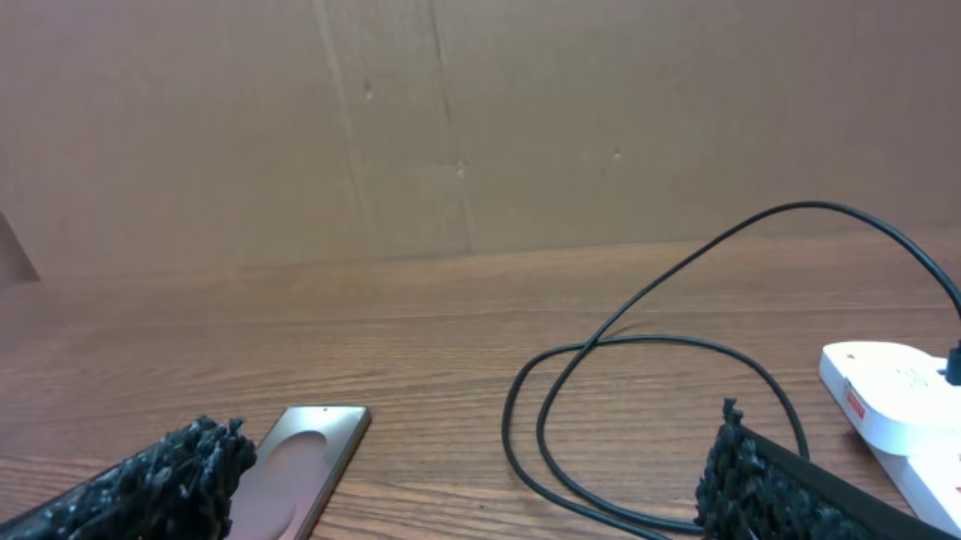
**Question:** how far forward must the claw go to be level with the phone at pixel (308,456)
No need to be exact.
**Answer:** 19 centimetres

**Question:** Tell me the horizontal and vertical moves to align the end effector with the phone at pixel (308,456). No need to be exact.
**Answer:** Left by 12 centimetres; down by 20 centimetres

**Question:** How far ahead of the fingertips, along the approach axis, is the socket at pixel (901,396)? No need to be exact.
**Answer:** 14 centimetres

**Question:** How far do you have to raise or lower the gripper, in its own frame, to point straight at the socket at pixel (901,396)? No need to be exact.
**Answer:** Down by 10 centimetres

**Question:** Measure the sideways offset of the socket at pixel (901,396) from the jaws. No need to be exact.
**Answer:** Right by 23 centimetres

